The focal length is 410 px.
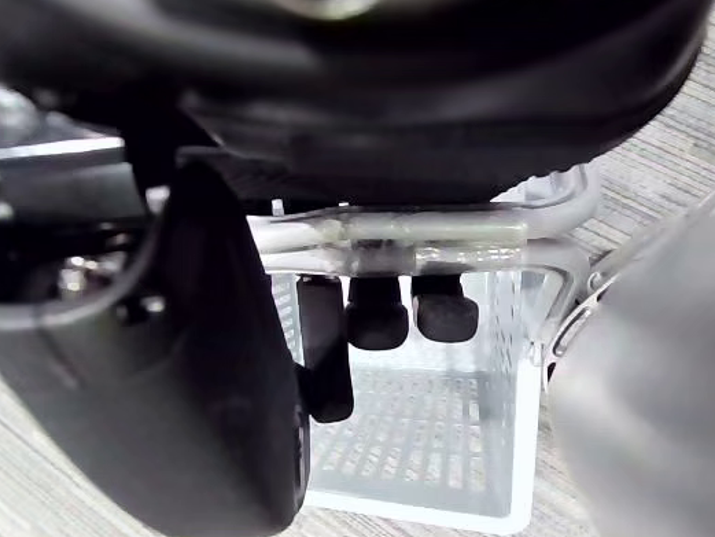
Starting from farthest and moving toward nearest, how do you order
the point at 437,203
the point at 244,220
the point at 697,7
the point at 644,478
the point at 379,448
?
the point at 379,448
the point at 644,478
the point at 437,203
the point at 244,220
the point at 697,7

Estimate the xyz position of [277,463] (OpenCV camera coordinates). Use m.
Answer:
(-0.015, 0.036, 0.079)

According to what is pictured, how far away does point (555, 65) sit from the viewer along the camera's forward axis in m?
0.048

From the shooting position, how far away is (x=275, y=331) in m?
0.077

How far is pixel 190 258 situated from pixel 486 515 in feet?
0.999

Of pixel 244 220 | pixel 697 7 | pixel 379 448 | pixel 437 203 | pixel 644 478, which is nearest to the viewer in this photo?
pixel 697 7

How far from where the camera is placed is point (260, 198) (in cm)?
8.5

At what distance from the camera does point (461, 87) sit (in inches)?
1.95

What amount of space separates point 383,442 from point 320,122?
0.357 m

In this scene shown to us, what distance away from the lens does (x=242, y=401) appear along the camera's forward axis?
6.7 centimetres

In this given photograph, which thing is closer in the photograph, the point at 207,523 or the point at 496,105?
the point at 496,105

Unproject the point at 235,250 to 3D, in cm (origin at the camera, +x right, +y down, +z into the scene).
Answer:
(-1.8, -0.3, 6.4)

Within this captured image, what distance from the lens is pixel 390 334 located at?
0.419 feet

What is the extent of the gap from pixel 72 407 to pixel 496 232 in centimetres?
8.1

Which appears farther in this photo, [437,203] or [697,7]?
[437,203]

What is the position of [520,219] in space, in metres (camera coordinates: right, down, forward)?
(0.037, -0.011, 0.092)

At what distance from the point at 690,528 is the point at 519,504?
16.2cm

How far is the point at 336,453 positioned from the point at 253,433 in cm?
32.0

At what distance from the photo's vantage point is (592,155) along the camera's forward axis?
6.3cm

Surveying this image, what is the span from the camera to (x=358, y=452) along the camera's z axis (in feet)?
1.178

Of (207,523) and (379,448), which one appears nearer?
(207,523)

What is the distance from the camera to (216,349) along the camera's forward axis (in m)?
0.061

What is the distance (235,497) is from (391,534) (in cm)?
79.1
